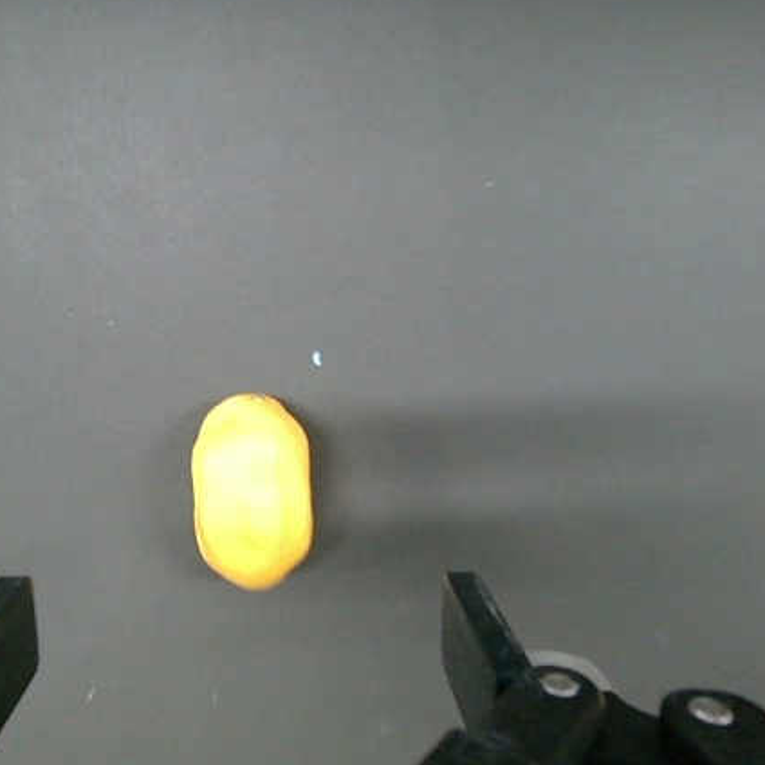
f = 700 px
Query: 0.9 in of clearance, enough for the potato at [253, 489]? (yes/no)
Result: no
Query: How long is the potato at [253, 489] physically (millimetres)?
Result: It measures roughly 92 mm.
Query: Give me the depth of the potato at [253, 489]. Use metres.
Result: The camera is 0.315 m from the potato at [253, 489].
